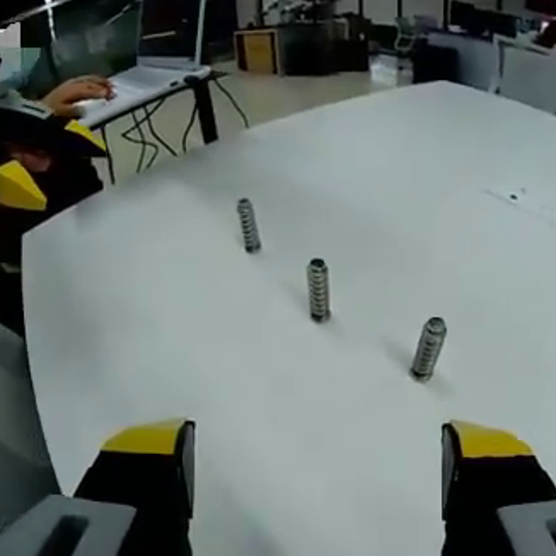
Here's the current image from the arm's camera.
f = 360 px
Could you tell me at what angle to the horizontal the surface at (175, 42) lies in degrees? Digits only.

78

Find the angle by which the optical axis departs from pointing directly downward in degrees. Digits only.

48

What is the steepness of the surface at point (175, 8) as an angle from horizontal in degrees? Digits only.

78

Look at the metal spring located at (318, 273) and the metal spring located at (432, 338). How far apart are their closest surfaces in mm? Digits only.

80

